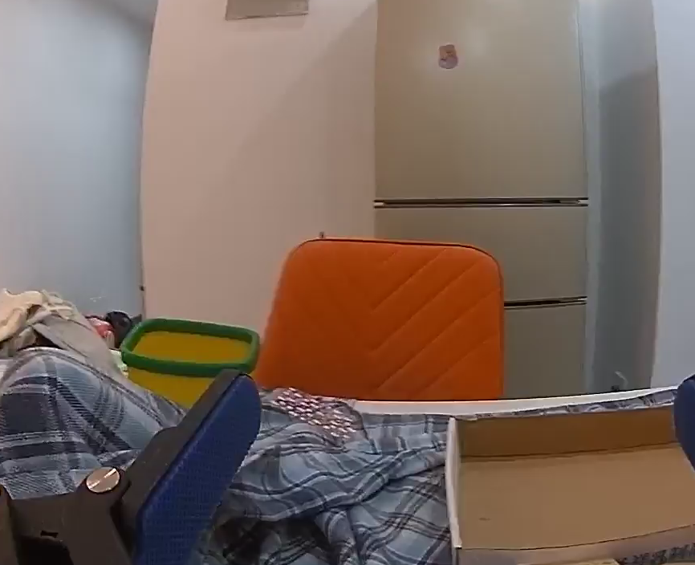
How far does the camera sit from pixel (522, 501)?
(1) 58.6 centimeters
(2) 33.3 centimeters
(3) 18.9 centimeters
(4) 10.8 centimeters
2
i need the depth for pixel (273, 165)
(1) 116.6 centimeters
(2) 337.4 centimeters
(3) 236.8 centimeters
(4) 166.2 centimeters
4
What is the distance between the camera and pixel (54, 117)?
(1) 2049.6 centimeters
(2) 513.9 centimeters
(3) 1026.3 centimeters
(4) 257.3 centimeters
4
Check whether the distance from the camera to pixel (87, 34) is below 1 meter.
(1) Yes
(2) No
2
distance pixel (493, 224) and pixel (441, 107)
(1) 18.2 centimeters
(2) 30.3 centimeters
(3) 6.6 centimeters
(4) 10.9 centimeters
2
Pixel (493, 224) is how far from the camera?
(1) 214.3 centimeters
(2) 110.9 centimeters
2
